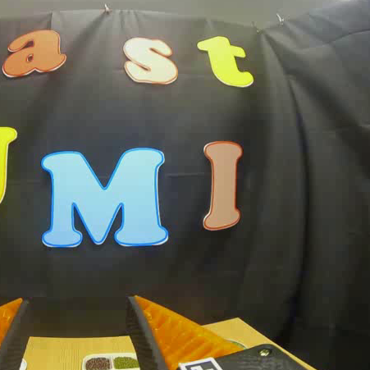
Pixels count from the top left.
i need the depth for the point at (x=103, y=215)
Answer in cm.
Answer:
About 62.9cm
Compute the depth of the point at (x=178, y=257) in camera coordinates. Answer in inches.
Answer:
About 28.2in
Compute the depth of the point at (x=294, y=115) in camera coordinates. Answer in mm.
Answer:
About 853mm
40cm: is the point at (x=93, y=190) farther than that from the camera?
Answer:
Yes
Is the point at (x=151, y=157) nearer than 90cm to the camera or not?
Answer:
Yes
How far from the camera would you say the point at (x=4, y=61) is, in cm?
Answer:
About 53.8cm
